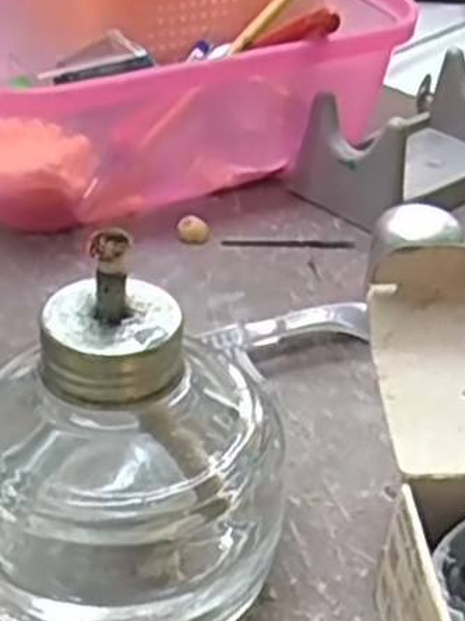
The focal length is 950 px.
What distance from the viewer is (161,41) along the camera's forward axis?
44.6 centimetres

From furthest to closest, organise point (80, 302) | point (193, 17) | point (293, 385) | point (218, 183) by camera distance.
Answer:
point (193, 17), point (218, 183), point (293, 385), point (80, 302)

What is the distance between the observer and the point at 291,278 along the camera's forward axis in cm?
33.3

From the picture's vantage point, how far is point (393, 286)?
23.0cm

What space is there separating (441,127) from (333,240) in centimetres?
10.9

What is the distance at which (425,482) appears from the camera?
0.201m

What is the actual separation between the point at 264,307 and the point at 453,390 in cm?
10.6

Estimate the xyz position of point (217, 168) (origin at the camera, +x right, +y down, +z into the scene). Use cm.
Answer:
(-0.6, -5.7, 38.3)

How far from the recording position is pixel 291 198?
38.4 centimetres

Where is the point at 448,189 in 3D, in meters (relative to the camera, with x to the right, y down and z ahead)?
(0.086, -0.048, 0.383)

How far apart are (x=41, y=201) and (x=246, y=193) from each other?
0.087 metres

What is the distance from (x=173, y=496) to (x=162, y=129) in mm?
184

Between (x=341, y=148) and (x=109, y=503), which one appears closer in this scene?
(x=109, y=503)

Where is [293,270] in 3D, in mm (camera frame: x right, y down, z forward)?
(22, -14, 338)

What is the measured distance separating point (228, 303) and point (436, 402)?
11.4cm

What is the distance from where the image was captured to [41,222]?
0.345 m

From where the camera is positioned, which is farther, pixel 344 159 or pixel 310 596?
pixel 344 159

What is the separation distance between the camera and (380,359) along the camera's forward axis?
0.222 meters

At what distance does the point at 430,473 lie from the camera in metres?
0.201

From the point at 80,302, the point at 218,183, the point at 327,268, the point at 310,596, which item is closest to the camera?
the point at 80,302

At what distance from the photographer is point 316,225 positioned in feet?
1.201

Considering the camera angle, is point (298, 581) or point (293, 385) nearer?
point (298, 581)

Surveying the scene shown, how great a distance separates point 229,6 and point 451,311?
0.270m
